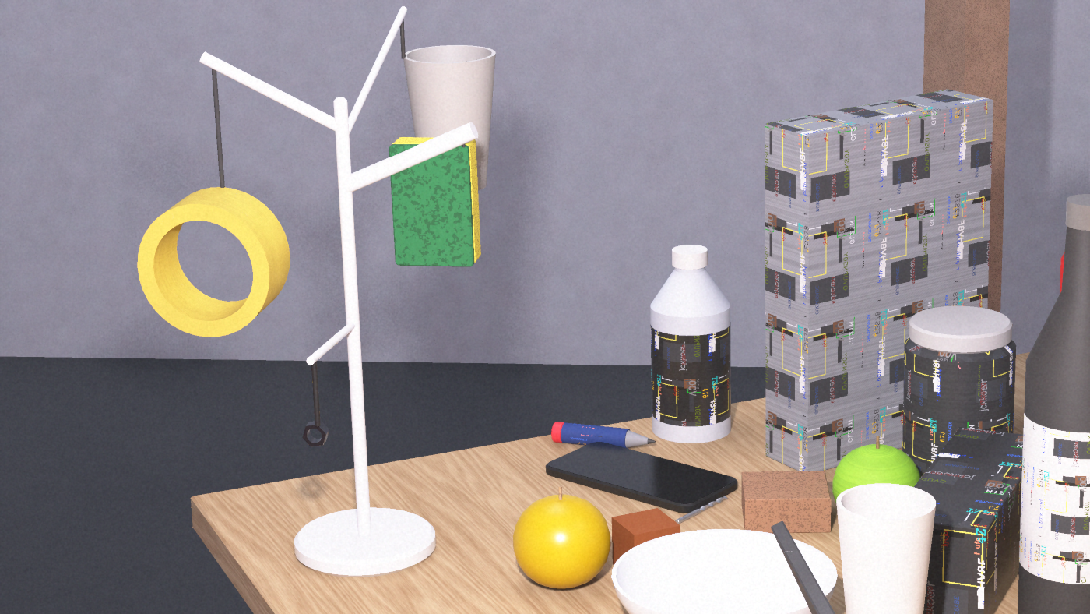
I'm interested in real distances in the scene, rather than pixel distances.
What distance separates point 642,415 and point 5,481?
45.21 inches

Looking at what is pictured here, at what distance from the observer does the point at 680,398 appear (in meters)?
1.993

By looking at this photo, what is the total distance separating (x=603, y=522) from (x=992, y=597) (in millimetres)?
282

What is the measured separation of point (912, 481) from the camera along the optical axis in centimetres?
179.0

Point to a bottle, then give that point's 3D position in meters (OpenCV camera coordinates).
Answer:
(690, 353), at (0.122, 0.039, 1.979)

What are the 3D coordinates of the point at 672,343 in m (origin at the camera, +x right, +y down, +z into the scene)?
(0.107, 0.030, 1.981)

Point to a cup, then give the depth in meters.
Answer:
(452, 93), 1.851 meters

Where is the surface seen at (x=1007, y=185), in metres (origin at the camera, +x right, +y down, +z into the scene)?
(0.866, -0.227, 4.417)

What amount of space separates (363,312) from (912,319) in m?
2.885

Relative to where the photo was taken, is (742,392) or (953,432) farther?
(742,392)

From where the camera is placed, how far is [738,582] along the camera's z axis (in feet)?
5.577

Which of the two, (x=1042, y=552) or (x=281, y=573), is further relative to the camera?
(x=281, y=573)

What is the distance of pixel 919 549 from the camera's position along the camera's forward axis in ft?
5.101

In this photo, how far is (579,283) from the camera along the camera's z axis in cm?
458.2

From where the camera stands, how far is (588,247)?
4558 mm

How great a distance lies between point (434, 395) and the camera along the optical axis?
4485 mm

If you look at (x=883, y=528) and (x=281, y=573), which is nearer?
(x=883, y=528)

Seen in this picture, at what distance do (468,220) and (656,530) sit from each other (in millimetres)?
265

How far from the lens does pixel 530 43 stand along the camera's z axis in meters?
4.452
